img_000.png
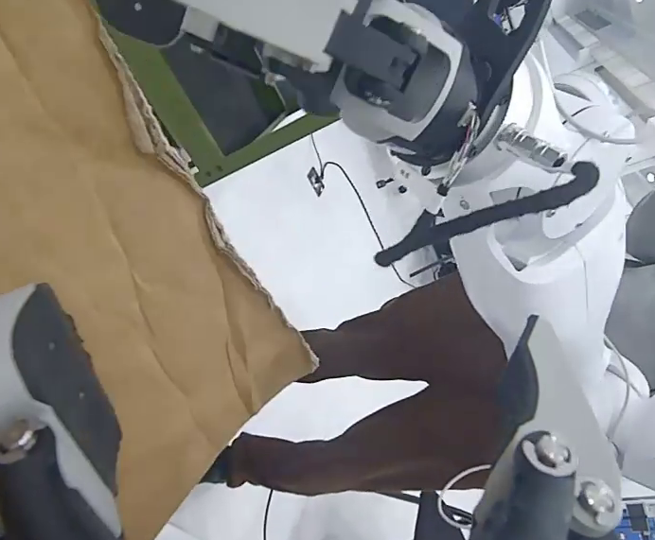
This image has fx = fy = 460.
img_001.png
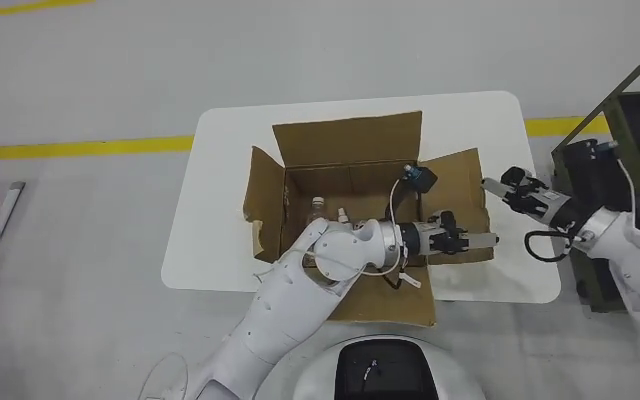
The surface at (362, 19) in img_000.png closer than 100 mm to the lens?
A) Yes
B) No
B

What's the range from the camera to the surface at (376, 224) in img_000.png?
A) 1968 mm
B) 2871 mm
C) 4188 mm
B

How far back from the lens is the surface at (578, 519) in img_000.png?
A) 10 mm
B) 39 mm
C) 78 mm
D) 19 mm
C

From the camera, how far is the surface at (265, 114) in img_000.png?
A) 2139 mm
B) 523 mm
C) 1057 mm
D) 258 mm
C

